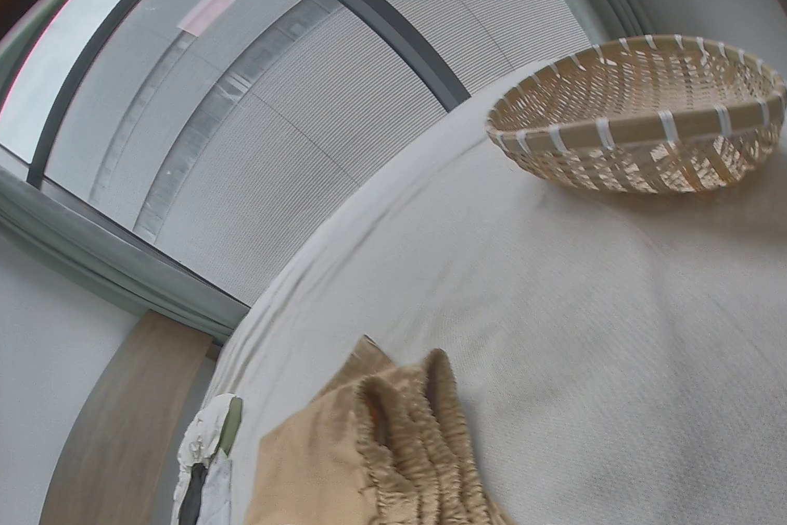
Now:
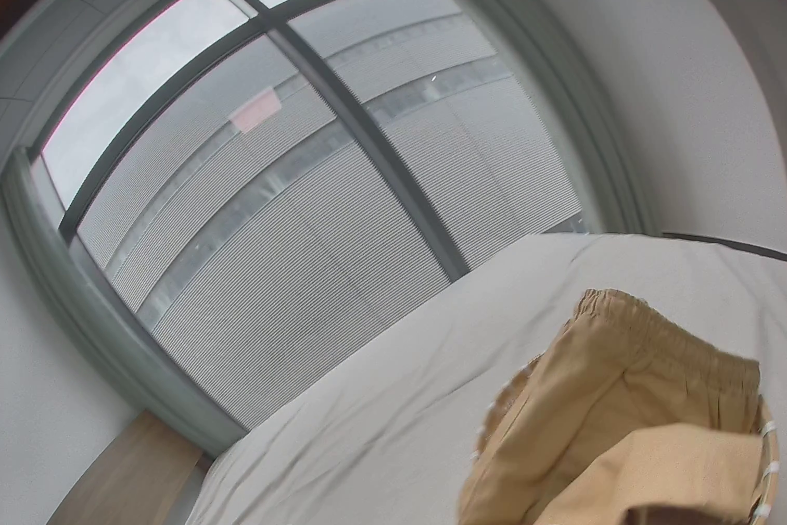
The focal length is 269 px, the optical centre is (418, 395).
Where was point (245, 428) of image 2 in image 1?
[248, 305]
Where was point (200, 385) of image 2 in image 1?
[198, 271]
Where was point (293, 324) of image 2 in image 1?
[286, 182]
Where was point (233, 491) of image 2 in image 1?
[242, 349]
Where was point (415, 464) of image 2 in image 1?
[427, 214]
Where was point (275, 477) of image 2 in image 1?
[281, 308]
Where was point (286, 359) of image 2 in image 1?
[282, 221]
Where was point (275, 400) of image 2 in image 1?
[277, 267]
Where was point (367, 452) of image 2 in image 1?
[374, 235]
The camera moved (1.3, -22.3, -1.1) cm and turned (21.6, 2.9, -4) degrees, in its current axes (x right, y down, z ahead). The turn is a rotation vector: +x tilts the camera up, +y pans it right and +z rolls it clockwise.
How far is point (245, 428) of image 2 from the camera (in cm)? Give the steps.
Match in image 1: (248, 305)
Lens distortion: too large to triangulate
Depth ≈ 126.5 cm
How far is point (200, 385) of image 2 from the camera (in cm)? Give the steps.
Match in image 1: (198, 271)
Lens distortion: too large to triangulate
Depth ≈ 114.3 cm
